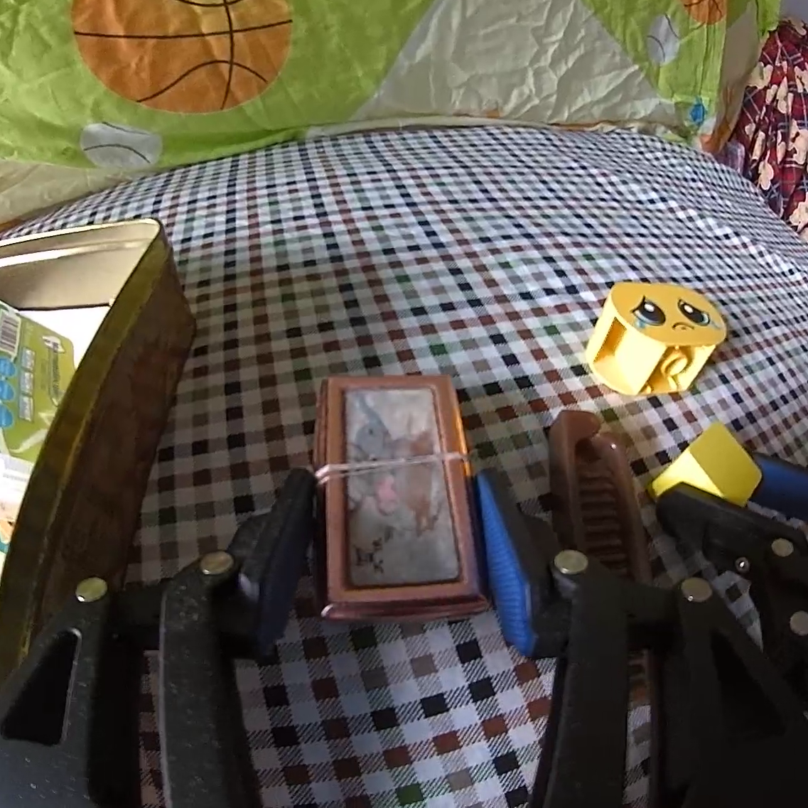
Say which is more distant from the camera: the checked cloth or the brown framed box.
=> the checked cloth
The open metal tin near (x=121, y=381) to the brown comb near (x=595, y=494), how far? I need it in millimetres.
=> 151 millimeters
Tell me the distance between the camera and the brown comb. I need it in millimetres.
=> 120 millimeters
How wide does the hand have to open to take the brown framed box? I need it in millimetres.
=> 39 millimeters
